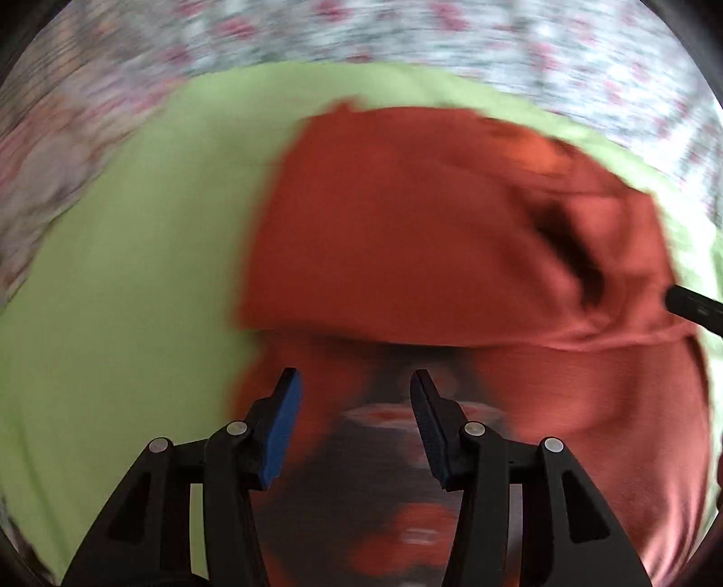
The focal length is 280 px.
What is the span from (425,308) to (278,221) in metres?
0.113

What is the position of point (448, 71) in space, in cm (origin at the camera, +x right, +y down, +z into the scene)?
(14.2, -35.4, 30.1)

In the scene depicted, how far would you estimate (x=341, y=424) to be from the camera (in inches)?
5.28

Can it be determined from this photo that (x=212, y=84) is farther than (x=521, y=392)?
Yes

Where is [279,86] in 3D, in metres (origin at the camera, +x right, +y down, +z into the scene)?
(-0.095, -0.275, 0.267)

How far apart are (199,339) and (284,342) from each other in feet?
0.194

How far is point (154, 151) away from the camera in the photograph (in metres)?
0.233

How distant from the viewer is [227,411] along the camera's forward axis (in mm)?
140

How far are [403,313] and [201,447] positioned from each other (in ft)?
0.390

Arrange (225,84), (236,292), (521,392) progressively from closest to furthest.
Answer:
1. (521,392)
2. (236,292)
3. (225,84)

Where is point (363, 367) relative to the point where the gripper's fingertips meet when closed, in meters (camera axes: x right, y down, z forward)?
(0.005, 0.000, 0.017)

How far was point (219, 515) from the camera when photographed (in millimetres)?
43

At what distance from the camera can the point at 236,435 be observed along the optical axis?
71mm

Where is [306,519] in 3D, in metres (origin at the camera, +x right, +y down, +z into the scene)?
(-0.025, 0.110, 0.110)

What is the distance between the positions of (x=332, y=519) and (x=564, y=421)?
0.151m

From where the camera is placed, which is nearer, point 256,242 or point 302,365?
point 302,365

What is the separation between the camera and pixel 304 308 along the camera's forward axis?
0.156 meters

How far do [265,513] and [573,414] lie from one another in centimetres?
19.6

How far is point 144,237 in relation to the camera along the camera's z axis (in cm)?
18.7

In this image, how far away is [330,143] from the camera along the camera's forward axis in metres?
0.215

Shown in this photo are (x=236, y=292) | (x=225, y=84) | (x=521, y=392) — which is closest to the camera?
(x=521, y=392)

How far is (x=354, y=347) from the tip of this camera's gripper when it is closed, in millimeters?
24

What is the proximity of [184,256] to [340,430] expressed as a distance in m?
0.163

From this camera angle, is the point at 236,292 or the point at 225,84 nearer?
the point at 236,292

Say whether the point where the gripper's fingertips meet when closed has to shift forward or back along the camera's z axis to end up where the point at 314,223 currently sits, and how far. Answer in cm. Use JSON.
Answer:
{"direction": "forward", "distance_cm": 4.9}

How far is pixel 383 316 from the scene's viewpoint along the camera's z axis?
0.504 feet

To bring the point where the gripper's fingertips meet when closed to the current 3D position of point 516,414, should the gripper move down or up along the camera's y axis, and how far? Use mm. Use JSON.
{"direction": "down", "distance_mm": 30}
